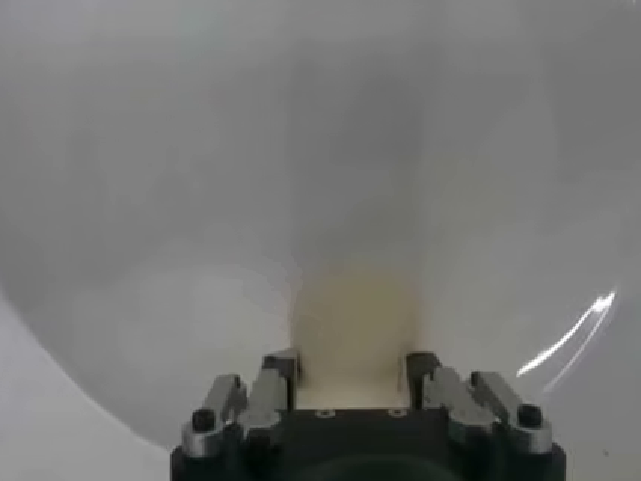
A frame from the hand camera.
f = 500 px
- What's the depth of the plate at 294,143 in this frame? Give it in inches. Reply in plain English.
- 9.3 inches or so.
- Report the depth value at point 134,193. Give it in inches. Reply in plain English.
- About 8.9 inches.
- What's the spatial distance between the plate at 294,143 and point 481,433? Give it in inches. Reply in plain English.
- Roughly 5.9 inches in a straight line.
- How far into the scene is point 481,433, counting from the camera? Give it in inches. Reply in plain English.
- Somewhere near 5.7 inches.
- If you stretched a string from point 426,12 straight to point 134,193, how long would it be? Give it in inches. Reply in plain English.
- Just about 6.3 inches.
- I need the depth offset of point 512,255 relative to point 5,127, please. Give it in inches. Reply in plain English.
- By about 1.9 inches.
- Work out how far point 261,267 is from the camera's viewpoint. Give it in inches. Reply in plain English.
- The depth is 9.4 inches.
